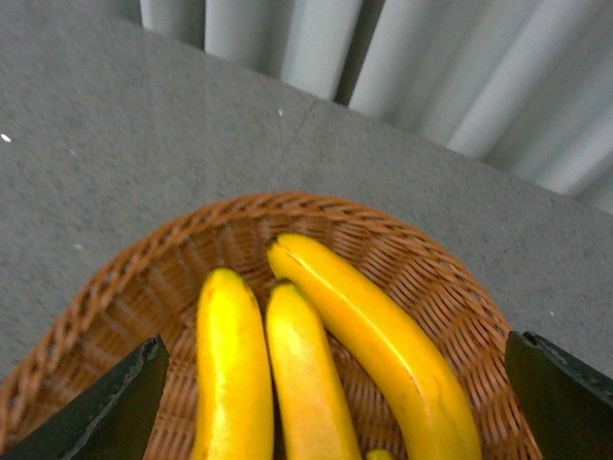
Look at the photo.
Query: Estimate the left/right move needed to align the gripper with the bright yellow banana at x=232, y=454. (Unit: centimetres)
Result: 3.6 centimetres to the left
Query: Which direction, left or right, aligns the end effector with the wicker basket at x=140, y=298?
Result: left
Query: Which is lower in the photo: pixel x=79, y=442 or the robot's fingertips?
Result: pixel x=79, y=442
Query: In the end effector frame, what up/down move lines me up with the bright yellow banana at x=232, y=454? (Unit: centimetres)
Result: 10.9 centimetres down
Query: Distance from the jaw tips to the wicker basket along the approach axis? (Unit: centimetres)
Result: approximately 11.0 centimetres
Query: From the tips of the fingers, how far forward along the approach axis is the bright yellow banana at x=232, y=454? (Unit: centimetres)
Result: approximately 4.3 centimetres
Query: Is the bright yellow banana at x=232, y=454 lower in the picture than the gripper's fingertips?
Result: yes
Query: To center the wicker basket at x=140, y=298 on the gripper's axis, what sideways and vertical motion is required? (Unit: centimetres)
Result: 9.3 centimetres to the left and 6.7 centimetres down
